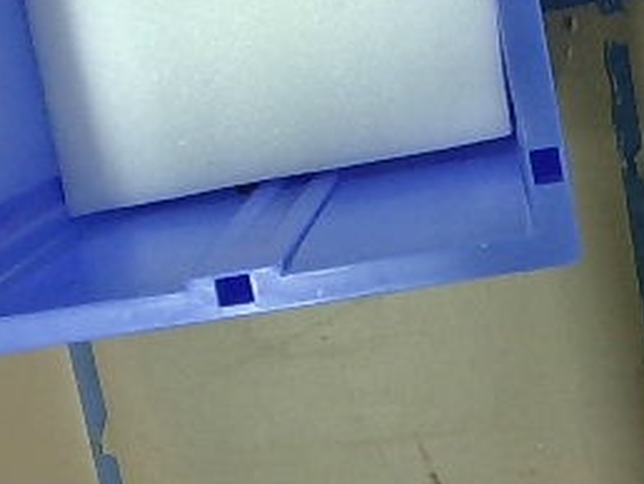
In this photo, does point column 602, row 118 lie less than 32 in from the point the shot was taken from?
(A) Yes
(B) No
(A) Yes
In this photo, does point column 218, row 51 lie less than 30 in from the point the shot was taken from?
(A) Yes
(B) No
(A) Yes
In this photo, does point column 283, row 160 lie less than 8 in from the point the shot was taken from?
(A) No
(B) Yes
(A) No
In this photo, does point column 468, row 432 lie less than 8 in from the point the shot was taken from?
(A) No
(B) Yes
(A) No
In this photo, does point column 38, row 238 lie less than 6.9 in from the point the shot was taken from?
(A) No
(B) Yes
(A) No
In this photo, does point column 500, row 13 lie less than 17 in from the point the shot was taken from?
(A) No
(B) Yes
(B) Yes
